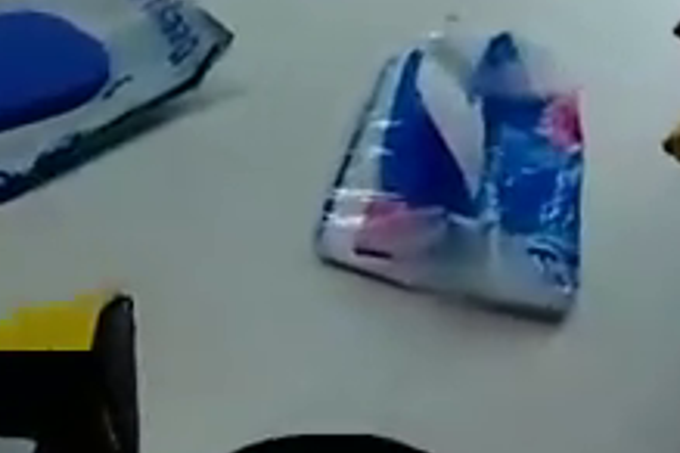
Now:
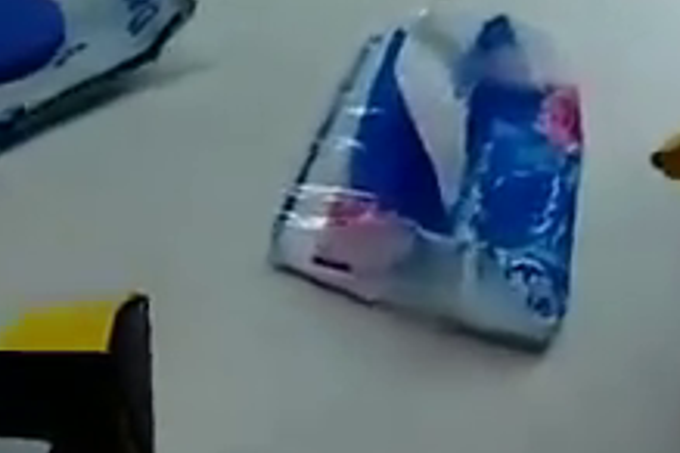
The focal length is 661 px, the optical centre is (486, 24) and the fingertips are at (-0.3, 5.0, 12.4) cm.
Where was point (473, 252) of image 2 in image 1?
[497, 234]
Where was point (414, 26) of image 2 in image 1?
[429, 46]
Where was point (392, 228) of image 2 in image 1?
[423, 220]
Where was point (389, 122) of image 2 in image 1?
[413, 130]
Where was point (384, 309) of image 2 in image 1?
[419, 292]
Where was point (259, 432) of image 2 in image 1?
[313, 404]
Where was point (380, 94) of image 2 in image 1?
[402, 108]
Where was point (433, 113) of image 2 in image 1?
[452, 119]
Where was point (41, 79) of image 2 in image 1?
[92, 109]
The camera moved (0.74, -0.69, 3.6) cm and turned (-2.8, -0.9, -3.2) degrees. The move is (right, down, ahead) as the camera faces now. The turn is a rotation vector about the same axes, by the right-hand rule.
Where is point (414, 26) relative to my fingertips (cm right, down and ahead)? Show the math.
Match in image 1: (429, 46)
Lens distortion: small
Corrected for the turn = (429, 46) rotated by (2.8, 0.9, 3.2) degrees = (439, 11)
Disparity in x = 439 − 414 = 25 px
Pixels from centre = 439 − 486 = -47 px
Depth = (focal length × move right − pixels from centre × move ahead) / disparity = (661 × 0.74 − (-47) × 3.6) / 25 = (489.14 − (-169.2)) / 25 = 658.34 / 25 = 26.3 cm
Right of the camera = (x − centre x) × depth / focal length = (414 − 486) × 26.3 / 661 = -2.9 cm
Down from the camera = (y − centre y) × depth / focal length = (26 − 24) × 26.3 / 661 = 0.1 cm
From the fingertips = (right, down, depth) − fingertips = (-2.9, 0.1, 26.3) − (-0.3, 5.0, 12.4) = (-2.6, -4.9, 13.9) cm
Between the fingers? no
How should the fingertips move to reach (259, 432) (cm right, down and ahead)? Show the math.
Match in image 1: (313, 404)
Lens distortion: too large to triangulate
Depth ≈ 15.7 cm
Right of the camera ≈ -6.6 cm
Down from the camera ≈ 11.9 cm
From the fingertips = (right, down, depth) − fingertips = (-6.6, 11.9, 15.7) − (-0.3, 5.0, 12.4) = (-6.3, 6.9, 3.3) cm
Between the fingers? no
